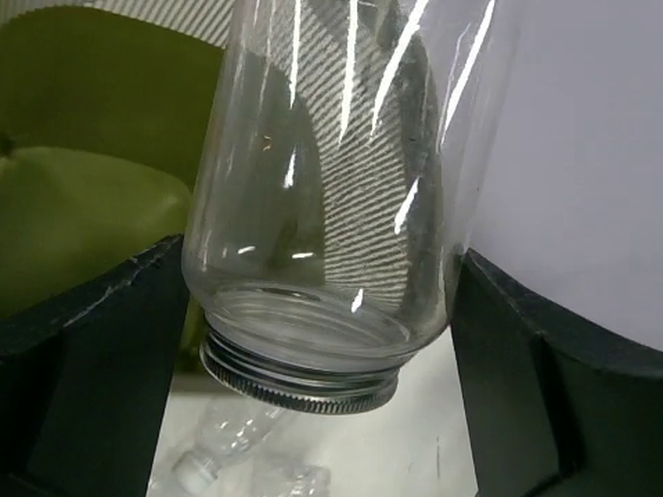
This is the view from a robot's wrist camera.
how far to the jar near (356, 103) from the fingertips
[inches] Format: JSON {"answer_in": 1.6}
